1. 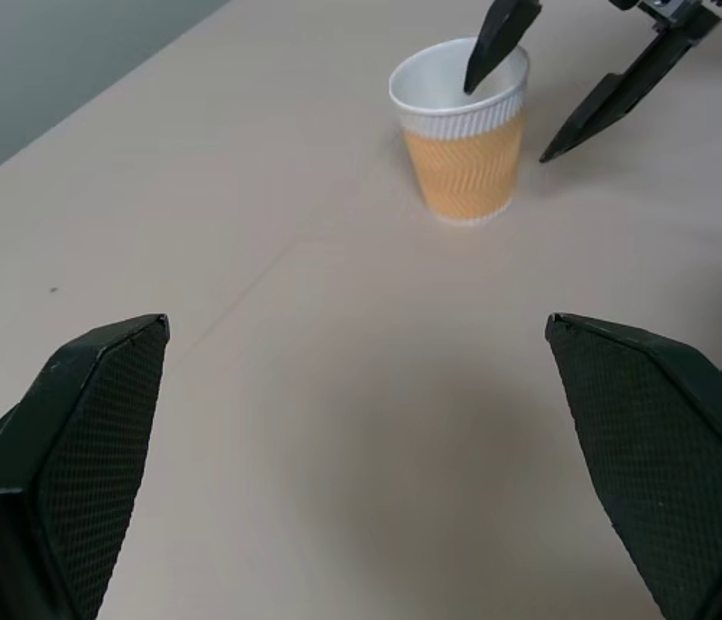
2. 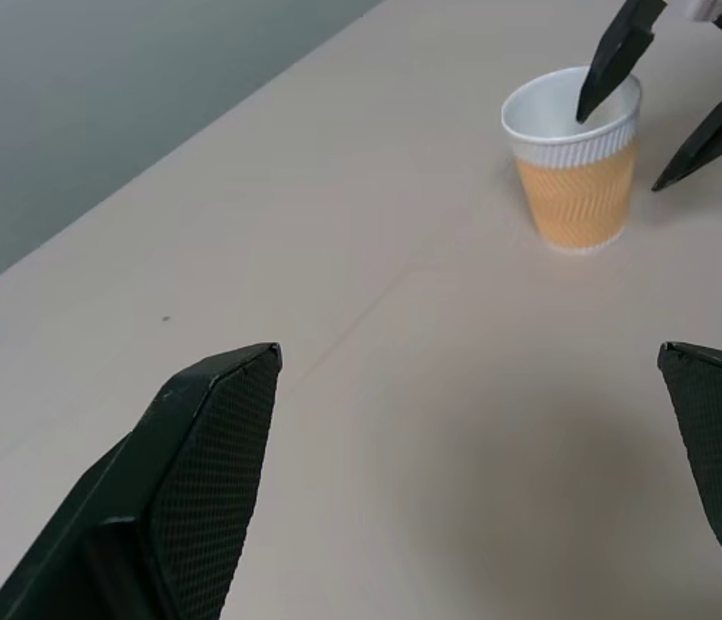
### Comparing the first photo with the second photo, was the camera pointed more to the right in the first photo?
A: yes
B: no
A: yes

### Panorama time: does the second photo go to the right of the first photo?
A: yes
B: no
B: no

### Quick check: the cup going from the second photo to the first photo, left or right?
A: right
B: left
B: left

